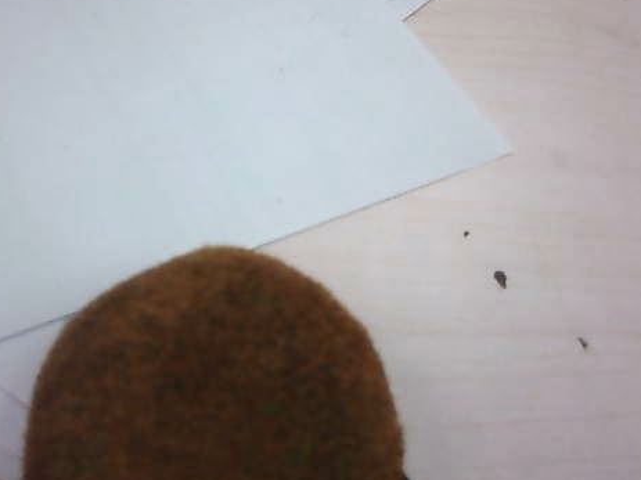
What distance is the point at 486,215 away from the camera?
17.6 centimetres

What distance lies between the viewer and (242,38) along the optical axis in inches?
7.78

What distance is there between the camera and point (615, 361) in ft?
0.518

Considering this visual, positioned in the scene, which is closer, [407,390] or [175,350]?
[175,350]

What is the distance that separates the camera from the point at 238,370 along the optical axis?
0.084 metres

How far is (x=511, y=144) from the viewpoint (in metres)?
0.195

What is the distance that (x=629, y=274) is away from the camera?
17.5 centimetres

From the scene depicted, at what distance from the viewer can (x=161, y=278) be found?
9.2cm

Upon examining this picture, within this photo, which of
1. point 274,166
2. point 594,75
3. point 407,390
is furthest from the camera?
point 594,75

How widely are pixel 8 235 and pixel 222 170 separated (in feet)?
0.178

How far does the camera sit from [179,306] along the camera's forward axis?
0.290 ft

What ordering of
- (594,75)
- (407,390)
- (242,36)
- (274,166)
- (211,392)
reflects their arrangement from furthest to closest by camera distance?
(594,75)
(242,36)
(274,166)
(407,390)
(211,392)

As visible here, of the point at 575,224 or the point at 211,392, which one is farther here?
the point at 575,224

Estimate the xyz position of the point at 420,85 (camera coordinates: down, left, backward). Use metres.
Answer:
(-0.050, -0.032, -0.202)

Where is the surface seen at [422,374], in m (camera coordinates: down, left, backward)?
(0.030, -0.023, -0.145)

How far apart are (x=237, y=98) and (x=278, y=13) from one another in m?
0.045

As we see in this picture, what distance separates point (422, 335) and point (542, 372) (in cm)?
2.9

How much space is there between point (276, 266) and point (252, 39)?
12.0 centimetres

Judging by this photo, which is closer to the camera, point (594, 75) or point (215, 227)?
point (215, 227)

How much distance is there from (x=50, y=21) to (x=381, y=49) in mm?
104

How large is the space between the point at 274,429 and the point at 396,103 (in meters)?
0.136

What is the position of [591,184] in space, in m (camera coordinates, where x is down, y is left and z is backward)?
(-0.017, -0.080, -0.192)

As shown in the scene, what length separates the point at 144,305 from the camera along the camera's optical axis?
88 millimetres
